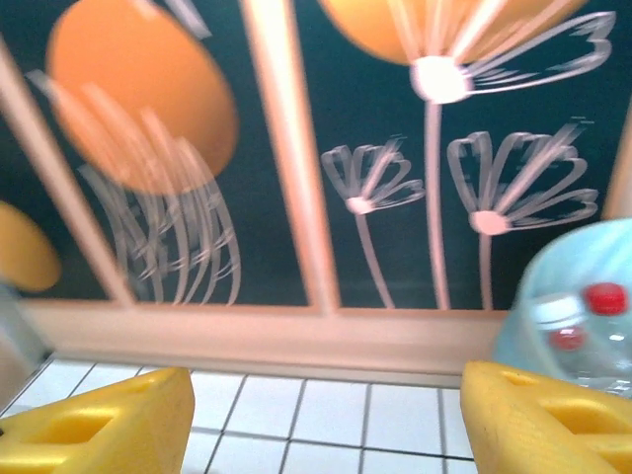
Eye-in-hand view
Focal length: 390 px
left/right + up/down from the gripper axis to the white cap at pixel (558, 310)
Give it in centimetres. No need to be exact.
Right: 16 centimetres, down: 9 centimetres
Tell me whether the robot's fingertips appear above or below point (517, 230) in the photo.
Below
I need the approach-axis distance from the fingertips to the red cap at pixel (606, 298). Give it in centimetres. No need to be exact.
Approximately 21 centimetres
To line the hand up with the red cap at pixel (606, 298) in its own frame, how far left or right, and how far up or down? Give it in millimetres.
Right: 247 millimetres, down: 119 millimetres
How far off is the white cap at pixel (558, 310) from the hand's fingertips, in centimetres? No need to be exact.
Approximately 24 centimetres
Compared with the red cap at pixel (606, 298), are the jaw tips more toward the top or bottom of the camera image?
Bottom
